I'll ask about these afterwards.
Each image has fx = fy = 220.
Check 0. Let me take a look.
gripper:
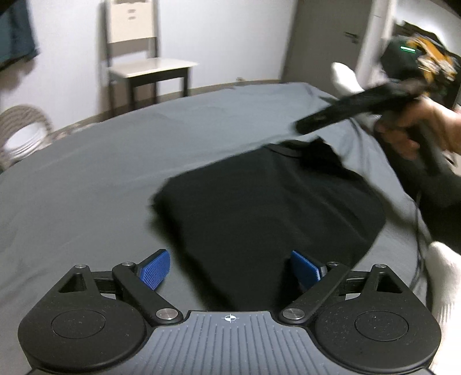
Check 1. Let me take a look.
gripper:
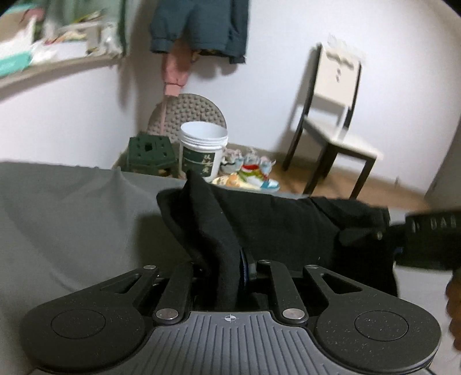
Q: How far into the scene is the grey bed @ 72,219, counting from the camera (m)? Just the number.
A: 0.18
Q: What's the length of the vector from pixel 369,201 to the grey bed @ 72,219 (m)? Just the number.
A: 1.69
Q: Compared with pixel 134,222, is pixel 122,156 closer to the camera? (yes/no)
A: no
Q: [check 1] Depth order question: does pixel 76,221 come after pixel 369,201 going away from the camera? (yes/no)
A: no
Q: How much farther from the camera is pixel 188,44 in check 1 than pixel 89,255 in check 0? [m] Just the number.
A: 0.54
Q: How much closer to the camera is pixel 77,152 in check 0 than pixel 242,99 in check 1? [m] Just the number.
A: 0.98
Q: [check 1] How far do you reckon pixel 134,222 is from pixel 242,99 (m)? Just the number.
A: 1.22
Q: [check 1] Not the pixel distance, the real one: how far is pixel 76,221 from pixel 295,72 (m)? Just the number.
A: 1.36
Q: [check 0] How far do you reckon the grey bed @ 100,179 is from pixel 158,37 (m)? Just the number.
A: 1.36
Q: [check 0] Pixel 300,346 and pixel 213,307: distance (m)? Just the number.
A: 0.10
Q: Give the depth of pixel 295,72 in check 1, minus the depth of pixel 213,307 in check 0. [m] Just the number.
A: 0.98
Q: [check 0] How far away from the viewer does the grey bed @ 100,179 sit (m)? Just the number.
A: 0.22
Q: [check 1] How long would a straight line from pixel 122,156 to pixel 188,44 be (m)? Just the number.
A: 0.66
